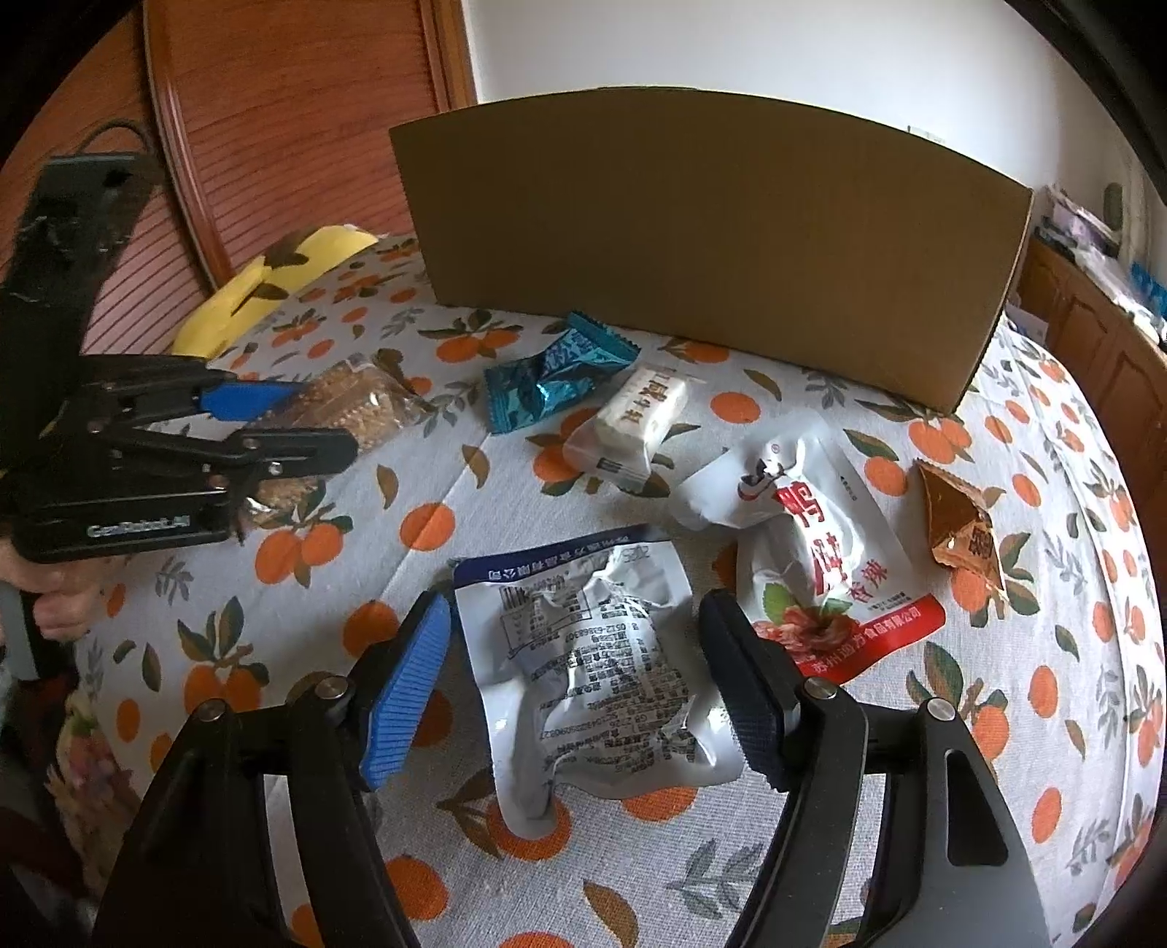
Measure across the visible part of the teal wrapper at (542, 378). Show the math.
Real size: about 6.1 cm
Edges: (488, 414), (614, 332)
Size in the image = sqrt((614 - 488)^2 + (414 - 332)^2) = 150 px
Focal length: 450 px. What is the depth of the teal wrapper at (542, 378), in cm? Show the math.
Distance = focal length * real size / size in the image = 450 * 6.1 / 150 = 18.3 cm
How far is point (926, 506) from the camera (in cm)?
13.2
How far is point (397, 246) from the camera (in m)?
0.372
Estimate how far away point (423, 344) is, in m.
0.233
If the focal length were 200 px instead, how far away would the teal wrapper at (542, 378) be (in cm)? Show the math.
Distance = focal length * real size / size in the image = 200 * 6.1 / 150 = 8.1 cm
